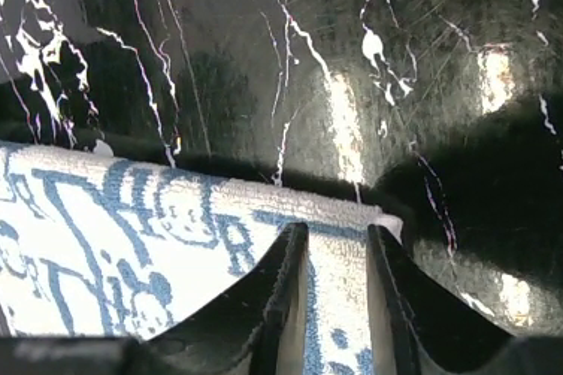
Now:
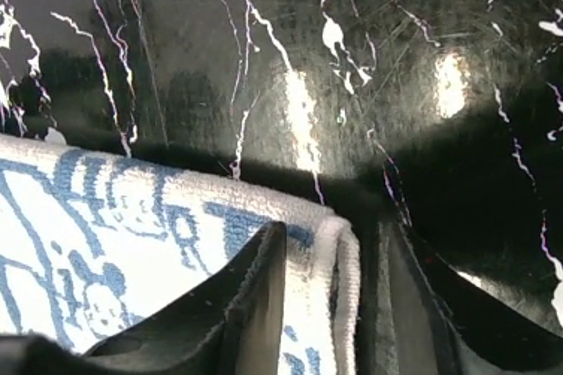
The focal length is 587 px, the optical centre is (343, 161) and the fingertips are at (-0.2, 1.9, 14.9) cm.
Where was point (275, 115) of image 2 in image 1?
[315, 127]
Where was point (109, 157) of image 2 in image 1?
[156, 168]
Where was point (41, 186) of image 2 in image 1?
[91, 196]
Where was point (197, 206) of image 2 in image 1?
[246, 215]
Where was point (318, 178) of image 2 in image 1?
[360, 190]
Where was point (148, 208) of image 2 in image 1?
[197, 217]
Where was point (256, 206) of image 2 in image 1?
[304, 212]
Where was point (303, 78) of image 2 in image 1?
[344, 90]
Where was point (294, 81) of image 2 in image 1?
[335, 93]
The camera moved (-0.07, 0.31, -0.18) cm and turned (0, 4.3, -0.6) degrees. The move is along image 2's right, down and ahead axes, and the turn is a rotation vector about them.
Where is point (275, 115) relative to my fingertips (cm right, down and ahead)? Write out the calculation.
Same point in image 1: (315, 127)
Lens distortion: small
Without the rotation = (315, 127) rotated by (0, -4.3, 0.6) degrees = (271, 126)
Shift in y = 126 - 115 = 11 px
Pixels from centre = 126 - 161 = -35 px
Depth = (focal length × move down - pixels from centre × move ahead) / shift = (587 × 0.31 - (-35) × (-0.18)) / 11 = (181.97 - 6.3) / 11 = 175.67 / 11 = 16.0 cm
Right of the camera = (x - centre x) × depth / focal length = (275 - 343) × 16.0 / 587 = -1.9 cm
Down from the camera = (y - centre y) × depth / focal length = (115 - 161) × 16.0 / 587 = -1.3 cm
From the fingertips = (right, down, depth) - fingertips = (-1.9, -1.3, 16.0) - (-0.2, 1.9, 14.9) = (-1.7, -3.2, 1.1) cm
Between the fingers? no
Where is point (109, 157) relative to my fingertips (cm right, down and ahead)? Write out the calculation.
Same point in image 1: (156, 168)
Lens distortion: small
Without the rotation = (156, 168) rotated by (0, -4.3, 0.6) degrees = (106, 166)
Shift in y = 166 - 157 = 9 px, too small to triangulate
Depth by eye ≈ 19.1 cm
Right of the camera = (x - centre x) × depth / focal length = (109 - 343) × 19.1 / 587 = -7.6 cm
Down from the camera = (y - centre y) × depth / focal length = (157 - 161) × 19.1 / 587 = -0.1 cm
From the fingertips = (right, down, depth) - fingertips = (-7.6, -0.1, 19.1) - (-0.2, 1.9, 14.9) = (-7.4, -2.0, 4.2) cm
Between the fingers? no
